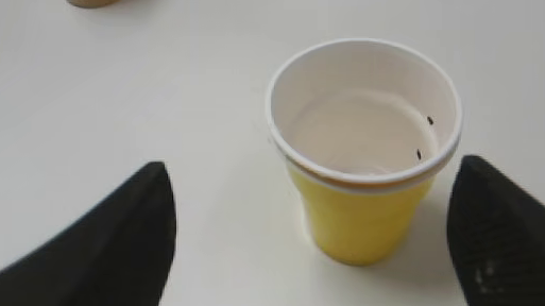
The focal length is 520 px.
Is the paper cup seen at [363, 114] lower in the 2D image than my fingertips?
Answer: no
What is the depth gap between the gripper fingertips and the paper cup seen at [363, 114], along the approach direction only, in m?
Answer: 0.104
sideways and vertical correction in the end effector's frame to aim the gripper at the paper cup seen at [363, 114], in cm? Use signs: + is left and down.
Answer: (-2.3, 2.9)
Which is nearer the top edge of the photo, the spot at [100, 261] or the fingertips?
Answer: the fingertips
